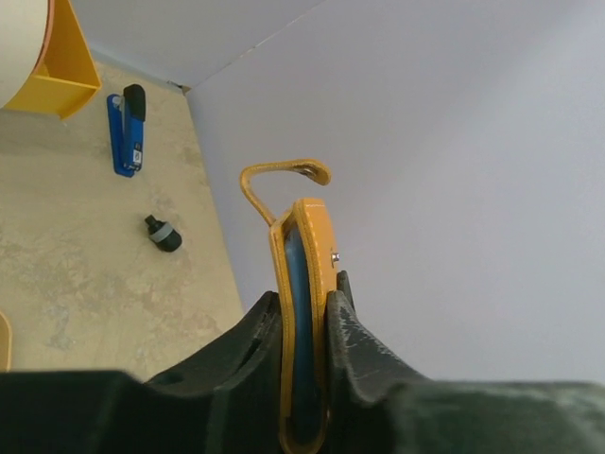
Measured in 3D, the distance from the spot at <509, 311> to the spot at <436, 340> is 4.8 in.
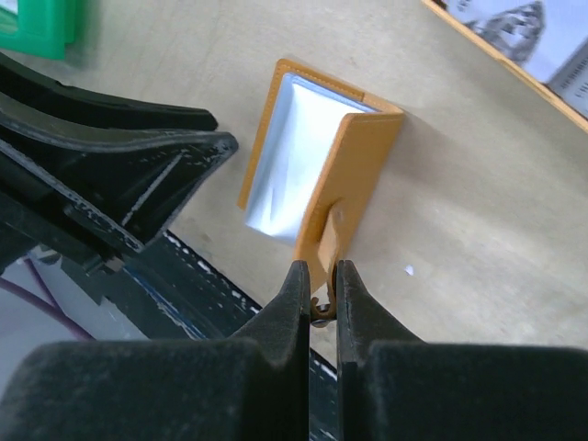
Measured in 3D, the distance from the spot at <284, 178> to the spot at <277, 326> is 6.9 in.
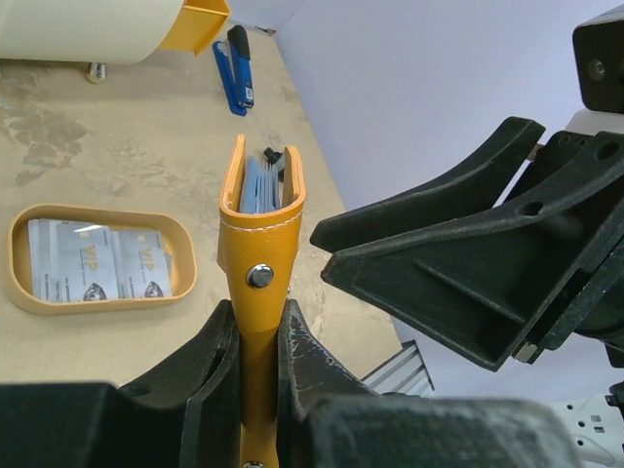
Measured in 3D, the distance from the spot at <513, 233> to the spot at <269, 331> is 4.4 in.
